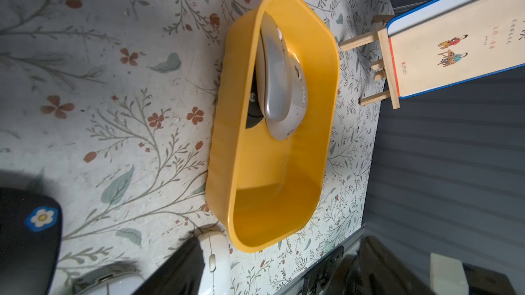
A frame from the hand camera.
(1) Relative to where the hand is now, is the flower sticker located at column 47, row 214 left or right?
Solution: Left.
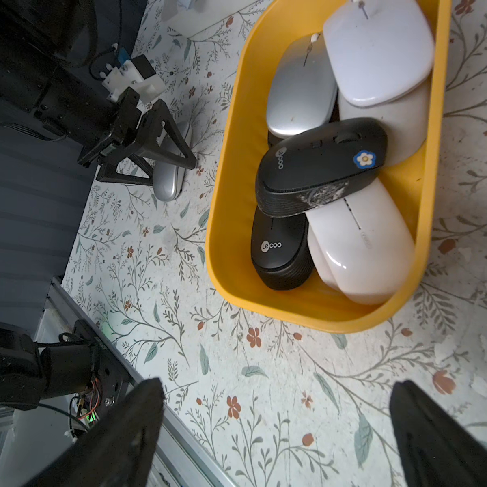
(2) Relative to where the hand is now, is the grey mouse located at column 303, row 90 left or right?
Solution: Right.
